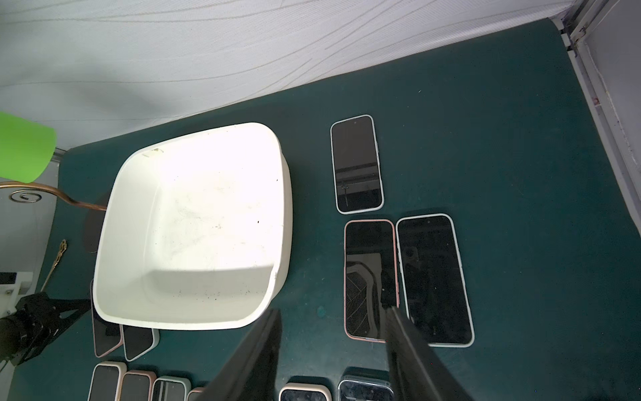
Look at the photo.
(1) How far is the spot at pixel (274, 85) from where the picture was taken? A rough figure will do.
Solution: Approximately 0.47 m.
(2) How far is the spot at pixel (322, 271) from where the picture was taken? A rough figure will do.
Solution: Approximately 0.35 m.
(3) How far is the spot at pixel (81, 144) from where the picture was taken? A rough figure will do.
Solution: Approximately 0.66 m.
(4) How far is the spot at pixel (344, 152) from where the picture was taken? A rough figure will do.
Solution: Approximately 0.39 m.
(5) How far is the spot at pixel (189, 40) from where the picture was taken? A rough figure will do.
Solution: Approximately 0.37 m.
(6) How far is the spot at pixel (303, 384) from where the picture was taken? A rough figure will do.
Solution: Approximately 0.32 m.
